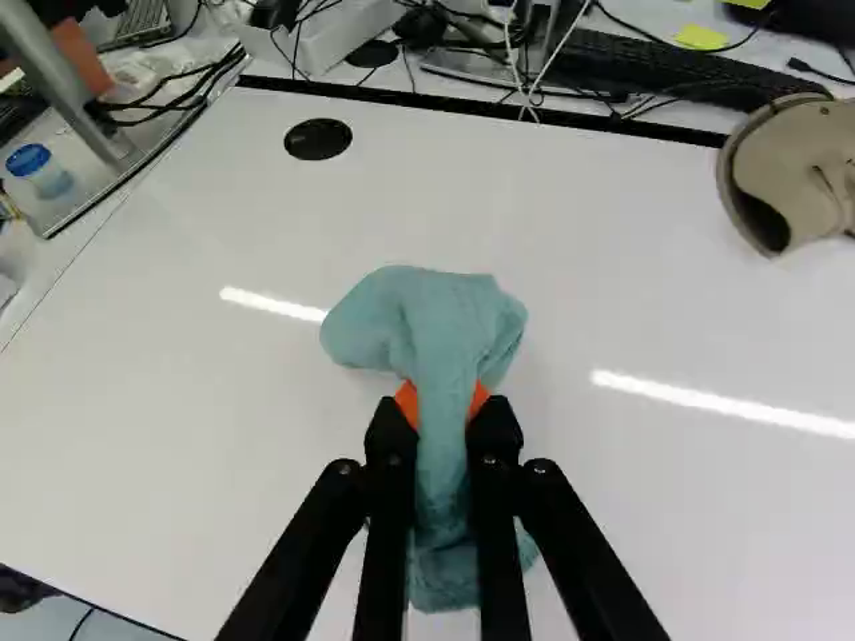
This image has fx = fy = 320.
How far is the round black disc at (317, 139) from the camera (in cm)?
42.5
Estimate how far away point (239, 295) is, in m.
0.31
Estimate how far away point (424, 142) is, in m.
0.42
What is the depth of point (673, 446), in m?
0.25
